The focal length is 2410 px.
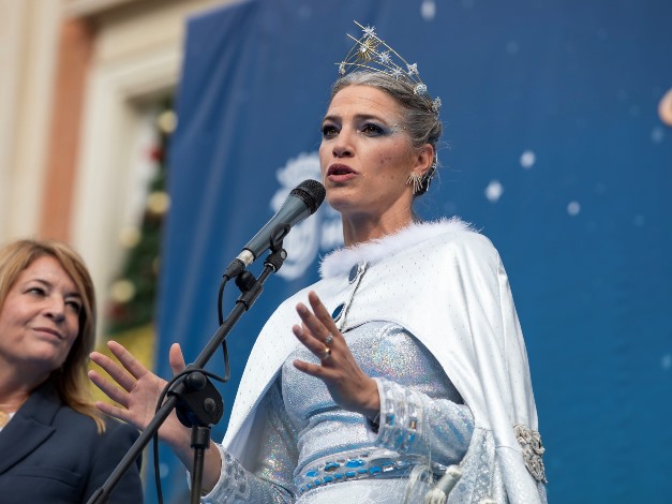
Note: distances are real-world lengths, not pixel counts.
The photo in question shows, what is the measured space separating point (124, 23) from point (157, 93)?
47 centimetres

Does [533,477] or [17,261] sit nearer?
[533,477]

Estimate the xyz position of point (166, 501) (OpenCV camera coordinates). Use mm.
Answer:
(-619, 911, 8791)

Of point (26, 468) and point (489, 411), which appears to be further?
point (26, 468)

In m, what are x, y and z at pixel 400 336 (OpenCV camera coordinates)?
(0.15, 0.19, 5.50)

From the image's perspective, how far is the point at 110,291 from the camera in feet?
44.4

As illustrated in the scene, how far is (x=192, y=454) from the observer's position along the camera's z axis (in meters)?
5.28

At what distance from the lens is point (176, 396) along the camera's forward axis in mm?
4849

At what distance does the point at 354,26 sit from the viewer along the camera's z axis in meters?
8.86

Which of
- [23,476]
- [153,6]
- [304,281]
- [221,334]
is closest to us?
[221,334]

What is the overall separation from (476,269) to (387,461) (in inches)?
21.5

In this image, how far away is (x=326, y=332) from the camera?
4.74m

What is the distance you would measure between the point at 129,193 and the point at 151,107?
0.62 meters

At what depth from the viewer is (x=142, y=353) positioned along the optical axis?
12.6m

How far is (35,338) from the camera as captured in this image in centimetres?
697

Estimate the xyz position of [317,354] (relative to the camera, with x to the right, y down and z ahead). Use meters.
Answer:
(-0.04, 0.20, 4.75)

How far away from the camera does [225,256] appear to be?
30.3 ft

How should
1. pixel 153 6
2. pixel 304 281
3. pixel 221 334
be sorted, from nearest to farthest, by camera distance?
pixel 221 334, pixel 304 281, pixel 153 6

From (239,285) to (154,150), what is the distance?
900 centimetres

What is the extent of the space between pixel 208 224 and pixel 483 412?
4247 millimetres

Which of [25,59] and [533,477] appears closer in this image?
[533,477]

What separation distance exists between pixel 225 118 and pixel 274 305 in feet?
4.04

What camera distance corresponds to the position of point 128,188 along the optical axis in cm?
1384
